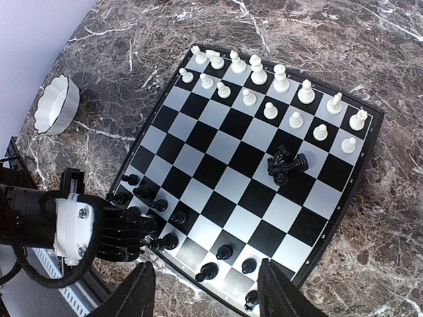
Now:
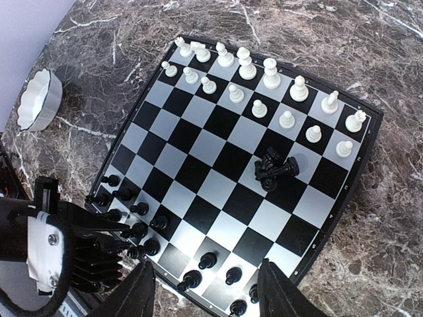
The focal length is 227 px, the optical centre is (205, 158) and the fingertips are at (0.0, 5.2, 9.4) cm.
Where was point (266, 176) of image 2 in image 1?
[278, 171]
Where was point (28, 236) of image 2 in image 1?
[57, 218]
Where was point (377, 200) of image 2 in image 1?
[381, 193]
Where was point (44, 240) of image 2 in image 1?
[74, 216]
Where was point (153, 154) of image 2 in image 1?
[171, 154]
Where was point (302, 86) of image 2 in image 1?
[309, 89]
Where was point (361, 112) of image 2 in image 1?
[362, 111]
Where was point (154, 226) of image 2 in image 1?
[173, 220]
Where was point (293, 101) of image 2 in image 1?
[301, 103]
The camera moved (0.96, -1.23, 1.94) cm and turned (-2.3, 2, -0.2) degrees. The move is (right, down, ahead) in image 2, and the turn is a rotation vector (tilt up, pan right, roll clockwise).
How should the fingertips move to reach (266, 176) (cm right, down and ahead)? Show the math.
In image 1: (278, 171)
Lens distortion: small
Corrected for the turn = (278, 171) rotated by (2.3, -2, 0.2) degrees = (269, 162)
Parallax in y = 162 − 176 = -14 px
Pixels from centre = 162 − 158 = 4 px
Depth = (focal length × move down − pixels from centre × move ahead) / parallax = (227 × (-1.23) − 4 × 1.94) / (-14) = (-279.21 − 7.76) / (-14) = -286.97 / (-14) = 20.5 cm
Right of the camera ≈ 5.7 cm
Down from the camera ≈ 1.6 cm
Offset = (right, down, depth) − fingertips = (5.7, 1.6, 20.5) − (0.0, 5.2, 9.4) = (5.7, -3.6, 11.1) cm
Between the fingers? no
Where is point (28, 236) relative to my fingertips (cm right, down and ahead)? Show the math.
In image 1: (57, 218)
Lens distortion: too large to triangulate
Depth by eye ≈ 11.7 cm
Right of the camera ≈ -12.2 cm
Down from the camera ≈ 5.3 cm
Offset = (right, down, depth) − fingertips = (-12.2, 5.3, 11.7) − (0.0, 5.2, 9.4) = (-12.2, 0.1, 2.3) cm
Between the fingers? no
